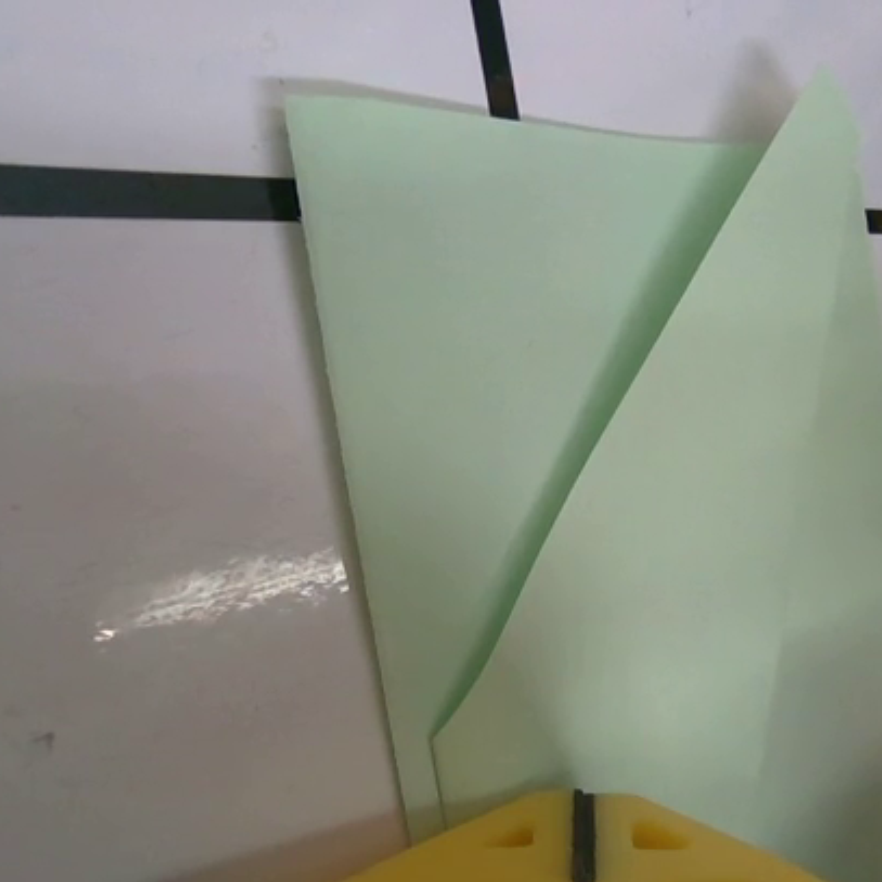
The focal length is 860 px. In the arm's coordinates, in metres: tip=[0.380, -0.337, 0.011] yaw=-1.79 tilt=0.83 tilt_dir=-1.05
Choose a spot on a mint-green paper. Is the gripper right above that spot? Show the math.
Mint-green paper: at (605, 352)
Where the gripper would land: (560, 828)
Offset right in the image ≈ 0.006 m
Offset up in the image ≈ 0.056 m
Image right, in the arm's axes = (cos(yaw), sin(yaw)) = (cos(-1.79), sin(-1.79)) = (-0.217, -0.976)
Image up, in the arm's axes = (-sin(yaw), cos(yaw)) = (0.976, -0.217)
Move = offset right × image right + offset up × image up = 0.006 × (-0.217, -0.976) + 0.056 × (0.976, -0.217) = (0.053, -0.018) m
Goal = tip + move = (0.380, -0.337) + (0.053, -0.018) = (0.433, -0.355) m
Length of the move = √(0.053² + (-0.018)²) = 0.056 m
Lined up (within 0.02 m)? 0.056 ≥ 0.02, so no
